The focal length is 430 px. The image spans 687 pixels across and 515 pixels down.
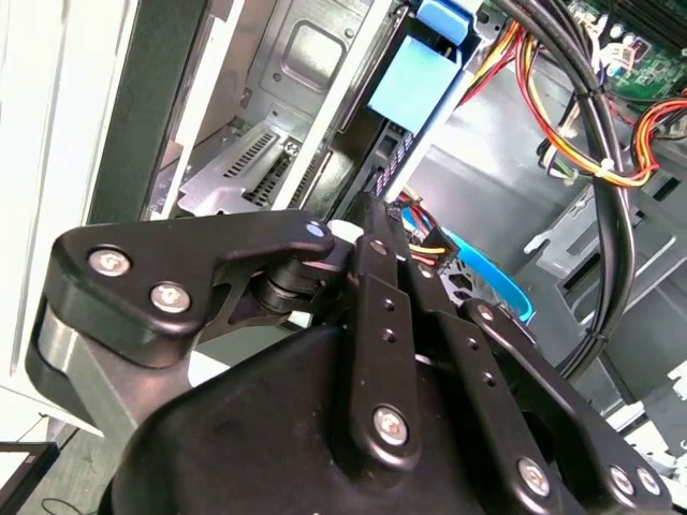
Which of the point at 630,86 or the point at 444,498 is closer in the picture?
the point at 444,498

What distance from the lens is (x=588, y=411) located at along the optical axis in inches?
3.75

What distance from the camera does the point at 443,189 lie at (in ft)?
1.065

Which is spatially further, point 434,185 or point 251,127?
point 434,185

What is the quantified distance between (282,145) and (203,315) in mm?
235

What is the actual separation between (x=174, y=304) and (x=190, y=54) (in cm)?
9.6

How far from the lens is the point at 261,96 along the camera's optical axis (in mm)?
300

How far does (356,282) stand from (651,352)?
183 mm

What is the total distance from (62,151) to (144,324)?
35.4 centimetres

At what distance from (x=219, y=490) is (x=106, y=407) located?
0.086 ft

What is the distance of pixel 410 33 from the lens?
0.139 m

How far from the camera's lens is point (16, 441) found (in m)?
0.596

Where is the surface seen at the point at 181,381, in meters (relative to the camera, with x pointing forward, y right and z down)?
(0.071, -0.027, 0.021)

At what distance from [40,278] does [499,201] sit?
433mm

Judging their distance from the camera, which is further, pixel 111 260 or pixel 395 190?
pixel 395 190

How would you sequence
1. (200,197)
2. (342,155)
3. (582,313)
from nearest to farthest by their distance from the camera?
1. (342,155)
2. (200,197)
3. (582,313)

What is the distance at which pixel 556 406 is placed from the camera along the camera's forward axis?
0.095 metres

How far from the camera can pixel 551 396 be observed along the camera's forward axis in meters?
0.097

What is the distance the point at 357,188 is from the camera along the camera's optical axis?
16.9cm

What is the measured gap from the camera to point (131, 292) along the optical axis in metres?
0.069

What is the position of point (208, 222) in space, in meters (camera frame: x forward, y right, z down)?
(0.095, -0.030, -0.007)

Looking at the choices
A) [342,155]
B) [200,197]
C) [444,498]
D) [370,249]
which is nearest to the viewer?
[444,498]

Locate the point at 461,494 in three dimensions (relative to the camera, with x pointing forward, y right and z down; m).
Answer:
(0.067, 0.019, 0.038)
